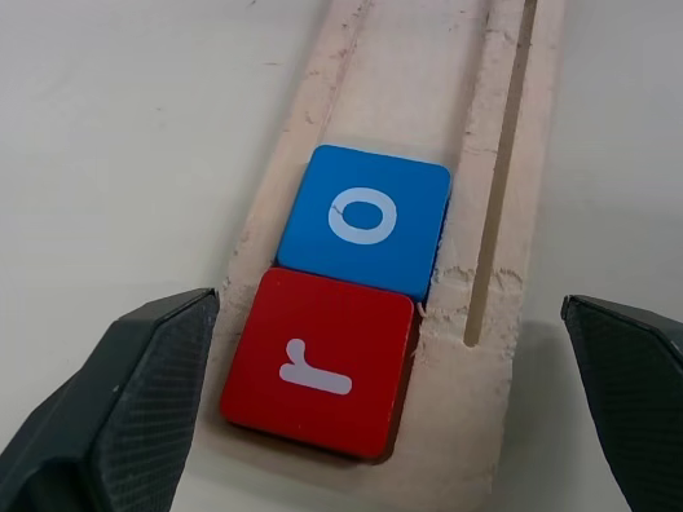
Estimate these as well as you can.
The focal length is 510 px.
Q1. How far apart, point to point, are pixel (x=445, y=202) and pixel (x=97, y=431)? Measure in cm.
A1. about 7.7 centimeters

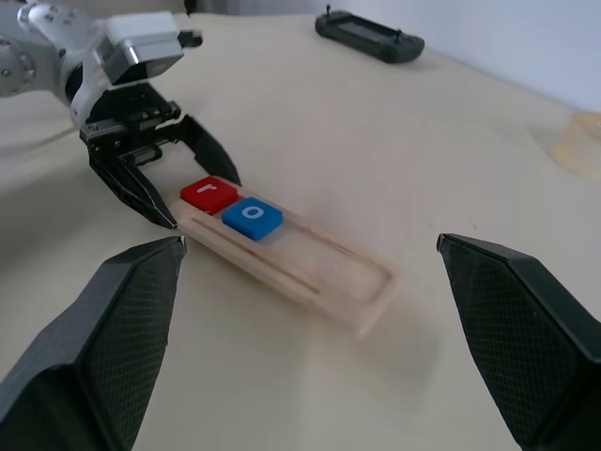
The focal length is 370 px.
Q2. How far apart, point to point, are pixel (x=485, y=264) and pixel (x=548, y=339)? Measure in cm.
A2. about 2.1 centimeters

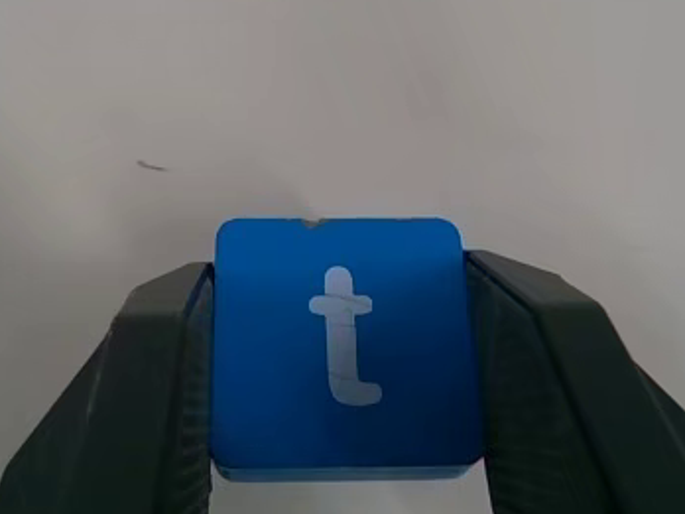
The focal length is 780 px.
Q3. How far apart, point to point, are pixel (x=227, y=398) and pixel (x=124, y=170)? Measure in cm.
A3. about 6.8 centimeters

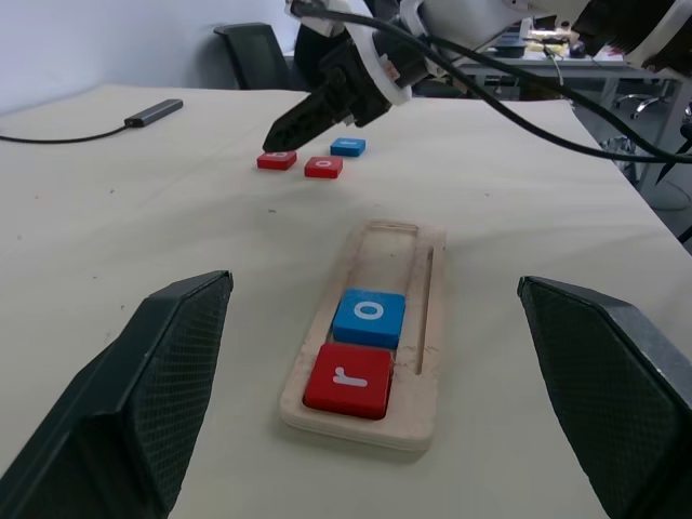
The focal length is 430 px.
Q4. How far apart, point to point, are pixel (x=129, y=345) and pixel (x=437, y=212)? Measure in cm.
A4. about 30.0 centimeters

